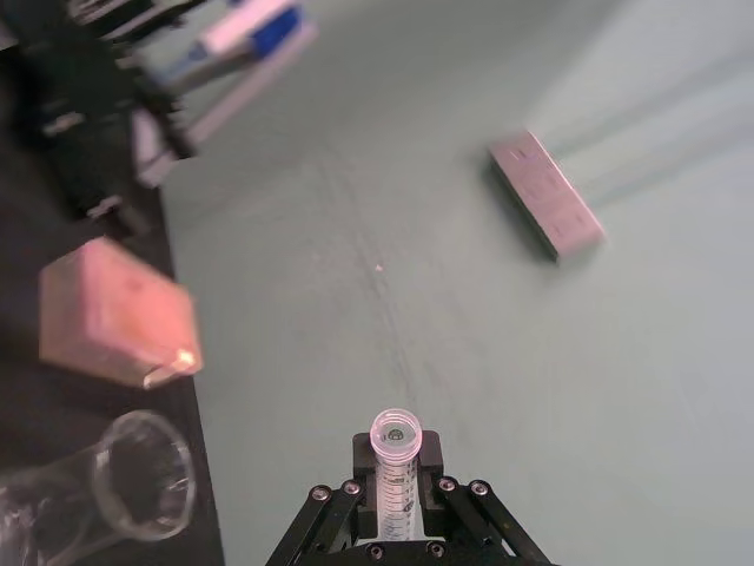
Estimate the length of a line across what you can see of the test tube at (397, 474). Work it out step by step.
Real size ≈ 1.3 cm
Edges: (376, 474), (416, 474)
Apparent size = 416 − 376 = 40 px
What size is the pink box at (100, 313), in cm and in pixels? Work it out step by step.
Real size ≈ 12.1 cm
Edges: (40, 313), (193, 313)
Apparent size = 193 − 40 = 153 px
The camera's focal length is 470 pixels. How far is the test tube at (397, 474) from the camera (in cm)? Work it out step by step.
Depth = focal length × real size / apparent size = 470 × 1.3 / 40 = 15.3 cm
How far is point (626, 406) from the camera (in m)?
0.69
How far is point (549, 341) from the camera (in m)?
0.75
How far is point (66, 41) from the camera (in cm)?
22.6
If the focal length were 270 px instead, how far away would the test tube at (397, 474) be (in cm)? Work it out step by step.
Depth = focal length × real size / apparent size = 270 × 1.3 / 40 = 8.8 cm
